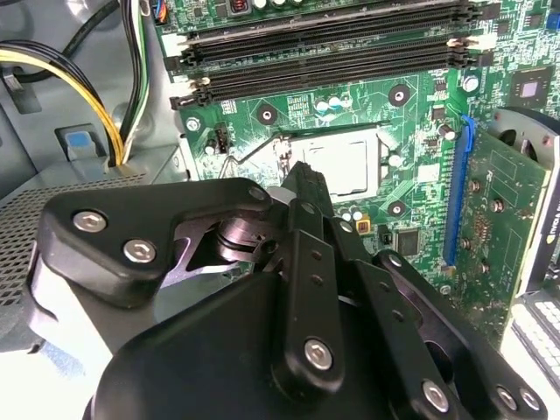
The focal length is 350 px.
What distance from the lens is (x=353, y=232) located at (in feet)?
0.42

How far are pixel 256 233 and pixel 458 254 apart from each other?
0.17 metres

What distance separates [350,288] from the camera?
98mm

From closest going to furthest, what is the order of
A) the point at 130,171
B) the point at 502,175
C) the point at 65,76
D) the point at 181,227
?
1. the point at 181,227
2. the point at 65,76
3. the point at 502,175
4. the point at 130,171

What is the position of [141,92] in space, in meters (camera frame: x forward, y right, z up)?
(0.185, -0.074, 0.062)

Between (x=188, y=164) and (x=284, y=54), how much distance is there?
92mm

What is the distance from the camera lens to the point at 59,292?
2.78 inches

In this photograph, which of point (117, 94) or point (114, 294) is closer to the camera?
point (114, 294)

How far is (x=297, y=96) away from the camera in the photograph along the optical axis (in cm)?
19.4

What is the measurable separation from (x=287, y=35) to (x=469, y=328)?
0.15 m

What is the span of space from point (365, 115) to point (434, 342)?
135 mm

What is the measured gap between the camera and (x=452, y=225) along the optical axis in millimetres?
227

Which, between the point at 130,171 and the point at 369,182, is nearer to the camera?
the point at 130,171

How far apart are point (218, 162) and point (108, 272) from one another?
154 mm

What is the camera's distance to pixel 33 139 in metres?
0.22

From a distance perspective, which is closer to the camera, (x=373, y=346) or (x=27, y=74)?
(x=373, y=346)

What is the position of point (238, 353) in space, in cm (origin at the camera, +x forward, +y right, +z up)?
(6.4, -0.8, -2.7)

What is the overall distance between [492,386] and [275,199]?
0.276 ft

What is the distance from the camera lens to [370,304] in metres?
0.09

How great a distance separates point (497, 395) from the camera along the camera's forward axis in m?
0.08

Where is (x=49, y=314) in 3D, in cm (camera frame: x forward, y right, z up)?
(7.7, -5.2, -2.4)

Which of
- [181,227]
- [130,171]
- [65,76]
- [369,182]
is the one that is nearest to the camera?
[181,227]

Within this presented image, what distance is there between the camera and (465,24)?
0.563ft
